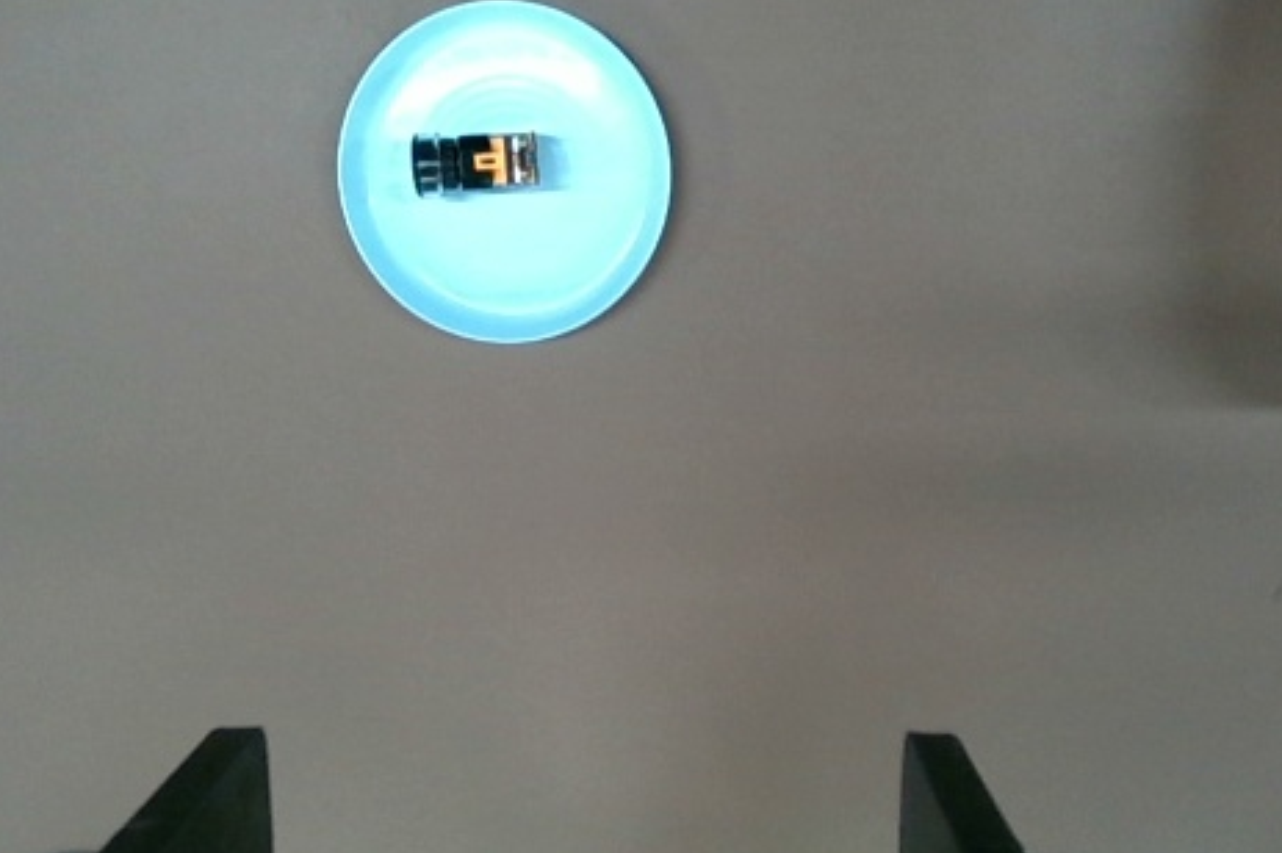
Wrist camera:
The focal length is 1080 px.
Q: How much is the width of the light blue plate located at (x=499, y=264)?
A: 7.2 inches
